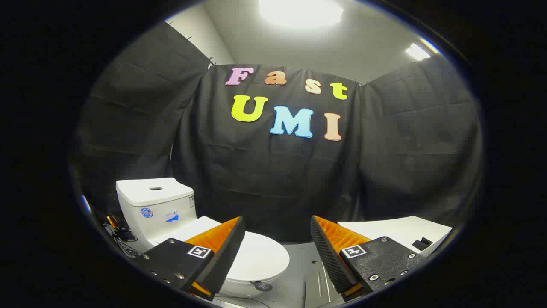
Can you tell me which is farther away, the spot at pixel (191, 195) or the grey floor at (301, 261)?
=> the grey floor at (301, 261)
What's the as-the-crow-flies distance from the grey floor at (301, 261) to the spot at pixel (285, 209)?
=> 519 millimetres
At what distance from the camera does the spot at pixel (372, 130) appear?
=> 1042 millimetres
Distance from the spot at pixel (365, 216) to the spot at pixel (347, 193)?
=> 301 millimetres
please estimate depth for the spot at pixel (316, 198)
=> 1127 millimetres
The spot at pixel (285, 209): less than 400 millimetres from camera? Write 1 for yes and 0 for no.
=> 0
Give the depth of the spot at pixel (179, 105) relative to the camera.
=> 1050 millimetres
